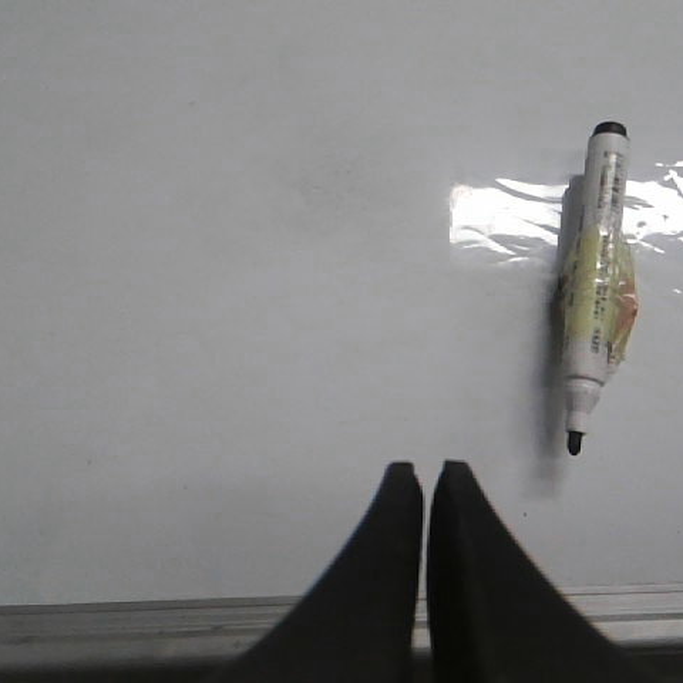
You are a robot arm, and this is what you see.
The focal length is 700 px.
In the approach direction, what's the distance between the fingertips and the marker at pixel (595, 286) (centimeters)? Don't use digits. fourteen centimetres
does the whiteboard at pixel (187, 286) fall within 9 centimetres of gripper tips no
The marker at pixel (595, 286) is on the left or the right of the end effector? right
